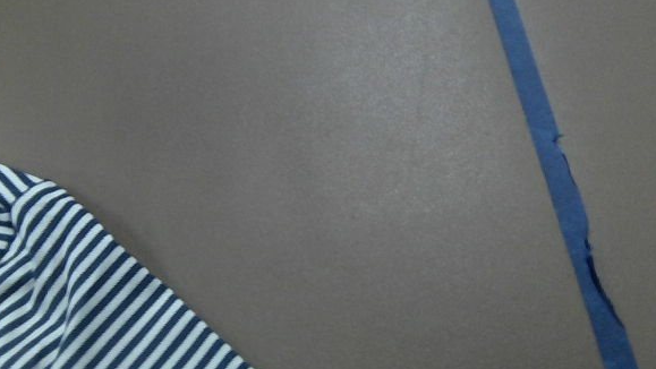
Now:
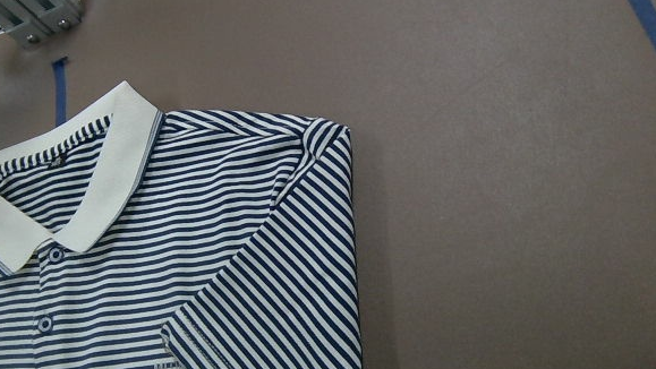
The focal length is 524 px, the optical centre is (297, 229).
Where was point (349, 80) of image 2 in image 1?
[106, 123]
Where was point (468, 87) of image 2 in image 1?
[272, 165]
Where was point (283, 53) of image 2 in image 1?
[19, 62]
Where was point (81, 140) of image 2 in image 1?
out of view
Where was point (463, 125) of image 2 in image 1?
[257, 225]
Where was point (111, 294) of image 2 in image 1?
out of view
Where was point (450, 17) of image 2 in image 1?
[264, 47]
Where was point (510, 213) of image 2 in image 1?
out of view
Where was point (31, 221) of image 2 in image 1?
out of view
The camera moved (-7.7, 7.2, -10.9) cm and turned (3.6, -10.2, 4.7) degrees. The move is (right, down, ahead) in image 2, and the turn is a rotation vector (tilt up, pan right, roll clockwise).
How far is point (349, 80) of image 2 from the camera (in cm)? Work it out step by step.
Same point in image 1: (106, 123)
Lens distortion: small
With the camera's turn undone = (106, 123) rotated by (-3.6, 10.2, -4.7) degrees = (201, 172)
Parallax in x = 201 - 349 = -148 px
Pixels from centre = 201 - 297 = -96 px
Depth = (focal length * move right - pixels from centre * move ahead) / parallax = (524 * (-7.7) - (-96) * (-10.9)) / (-148) = (-4034.8 - 1046.4) / (-148) = -5081.2 / (-148) = 34.3 cm
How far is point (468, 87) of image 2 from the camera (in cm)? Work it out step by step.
Same point in image 1: (272, 165)
Lens distortion: small
With the camera's turn undone = (272, 165) rotated by (-3.6, 10.2, -4.7) degrees = (362, 196)
Parallax in y = 196 - 87 = 109 px
Pixels from centre = 196 - 229 = -33 px
Depth = (focal length * move down - pixels from centre * move ahead) / parallax = (524 * 7.2 - (-33) * (-10.9)) / 109 = (3772.8 - 359.7) / 109 = 3413.1 / 109 = 31.3 cm
